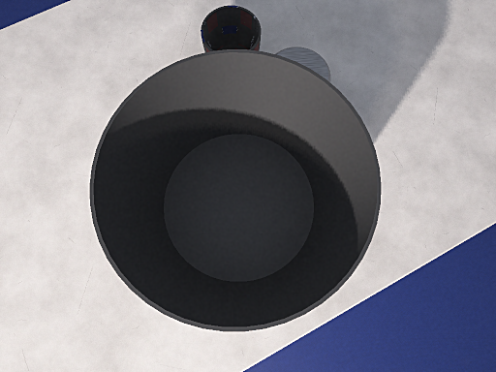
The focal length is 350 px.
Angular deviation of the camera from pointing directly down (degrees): 14°
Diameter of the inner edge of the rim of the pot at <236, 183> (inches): 9.9 inches
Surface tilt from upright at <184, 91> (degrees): 14°
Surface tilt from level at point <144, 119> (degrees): 76°
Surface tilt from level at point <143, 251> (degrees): 76°
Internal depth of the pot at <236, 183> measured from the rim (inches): 5.1 inches
